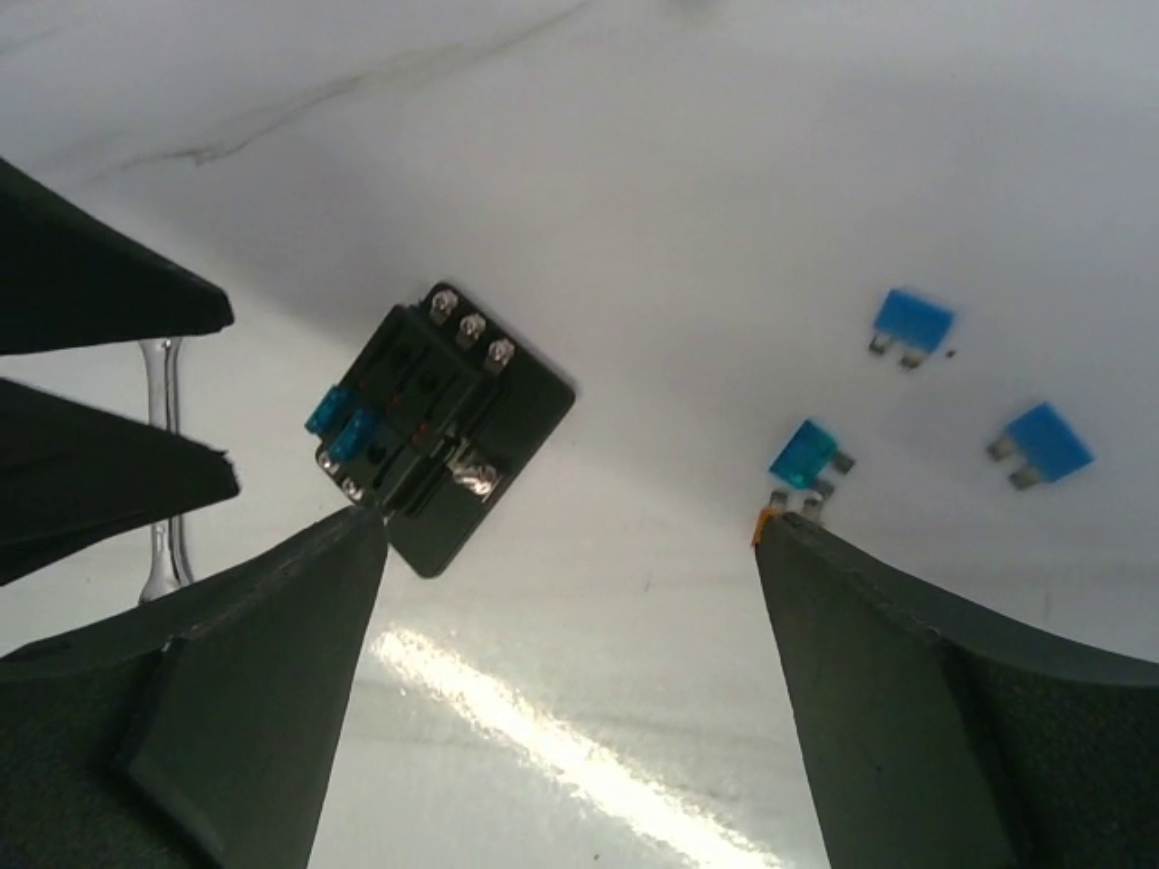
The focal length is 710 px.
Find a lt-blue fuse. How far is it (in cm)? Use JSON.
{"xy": [1040, 435], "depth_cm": 18.7}
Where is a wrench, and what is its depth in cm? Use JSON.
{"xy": [171, 574], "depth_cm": 29.6}
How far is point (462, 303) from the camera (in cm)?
25.4
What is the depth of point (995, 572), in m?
0.190
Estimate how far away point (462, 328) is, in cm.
24.7
